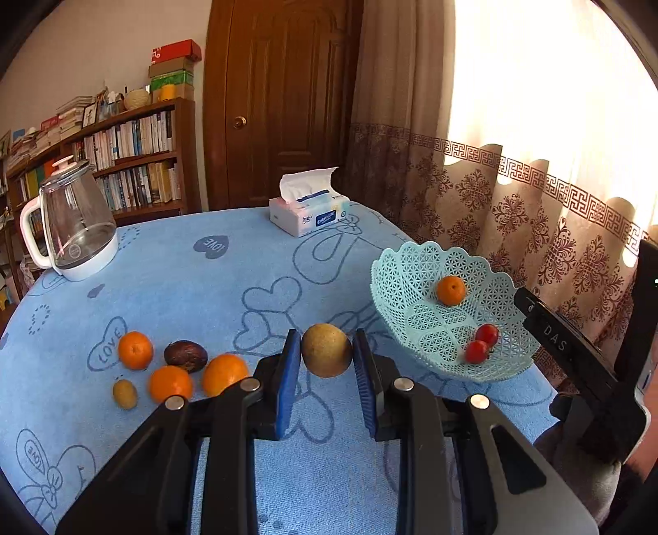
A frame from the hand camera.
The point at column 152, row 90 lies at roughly 785 mm from the camera.
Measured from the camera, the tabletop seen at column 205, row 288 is 305 mm away.
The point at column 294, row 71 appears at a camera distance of 1028 mm.
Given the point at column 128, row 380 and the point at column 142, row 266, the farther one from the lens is the point at column 142, row 266.
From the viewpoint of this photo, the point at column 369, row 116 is 940 mm away.
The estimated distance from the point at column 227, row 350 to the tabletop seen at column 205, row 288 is 107 mm.
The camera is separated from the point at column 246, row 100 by 1067 mm.
